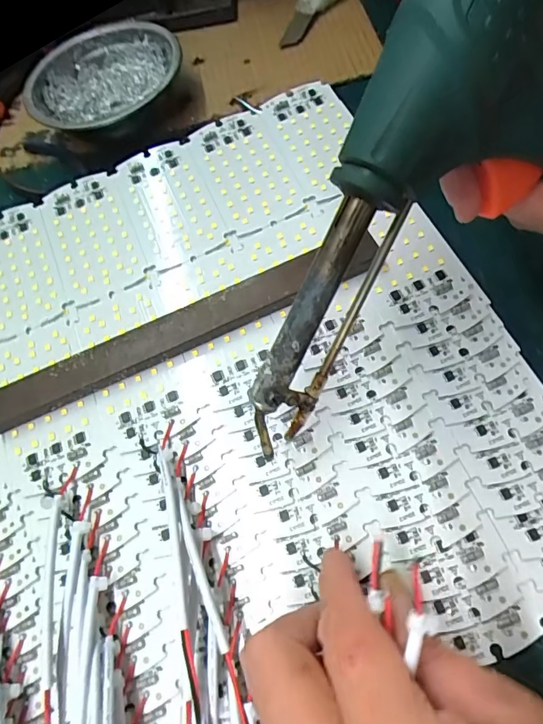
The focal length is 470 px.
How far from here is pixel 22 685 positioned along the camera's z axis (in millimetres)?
203

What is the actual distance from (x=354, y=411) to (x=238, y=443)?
59 mm

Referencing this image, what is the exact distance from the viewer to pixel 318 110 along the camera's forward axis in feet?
0.969

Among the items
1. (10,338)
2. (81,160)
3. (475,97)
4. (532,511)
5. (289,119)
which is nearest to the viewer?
(475,97)

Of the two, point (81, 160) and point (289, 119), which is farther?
point (81, 160)

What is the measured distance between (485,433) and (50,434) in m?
0.212

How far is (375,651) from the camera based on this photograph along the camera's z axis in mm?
140

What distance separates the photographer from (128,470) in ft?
0.742

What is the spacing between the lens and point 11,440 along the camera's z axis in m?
0.236

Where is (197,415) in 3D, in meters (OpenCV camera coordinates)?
(-0.037, 0.027, 0.230)

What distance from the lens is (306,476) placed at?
8.66 inches

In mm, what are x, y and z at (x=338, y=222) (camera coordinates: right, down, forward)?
(23, -49, 163)

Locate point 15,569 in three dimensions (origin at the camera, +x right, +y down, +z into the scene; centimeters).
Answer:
(-12.0, 9.7, 21.8)

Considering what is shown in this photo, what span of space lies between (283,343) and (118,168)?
0.192 m

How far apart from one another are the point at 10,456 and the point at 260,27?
41.3cm

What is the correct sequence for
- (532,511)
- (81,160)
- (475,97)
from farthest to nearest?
(81,160)
(532,511)
(475,97)

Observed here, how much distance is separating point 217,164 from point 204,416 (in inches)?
6.20

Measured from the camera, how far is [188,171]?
28.5cm

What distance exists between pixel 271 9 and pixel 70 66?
192 millimetres

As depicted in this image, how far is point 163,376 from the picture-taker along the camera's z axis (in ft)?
0.786

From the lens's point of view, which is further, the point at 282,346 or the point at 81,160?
the point at 81,160

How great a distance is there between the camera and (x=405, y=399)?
0.226 metres

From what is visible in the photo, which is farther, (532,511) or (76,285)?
(76,285)
